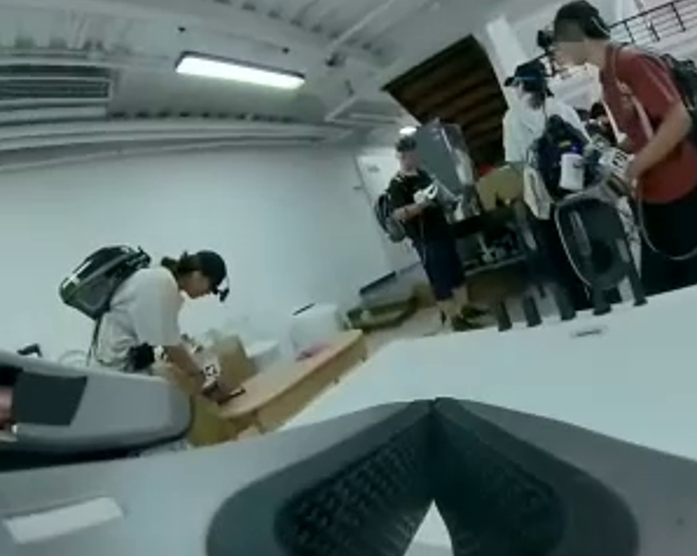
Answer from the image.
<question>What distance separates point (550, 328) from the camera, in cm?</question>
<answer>approximately 84.9 cm</answer>
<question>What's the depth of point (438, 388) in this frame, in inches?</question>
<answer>approximately 33.6 in</answer>
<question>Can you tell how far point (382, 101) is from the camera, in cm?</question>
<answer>approximately 419.2 cm</answer>
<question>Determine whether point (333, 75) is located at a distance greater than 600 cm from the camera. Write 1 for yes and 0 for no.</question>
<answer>0</answer>
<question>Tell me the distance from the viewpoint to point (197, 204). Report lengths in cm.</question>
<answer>approximately 333.2 cm</answer>
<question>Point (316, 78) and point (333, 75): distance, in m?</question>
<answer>approximately 0.172 m</answer>
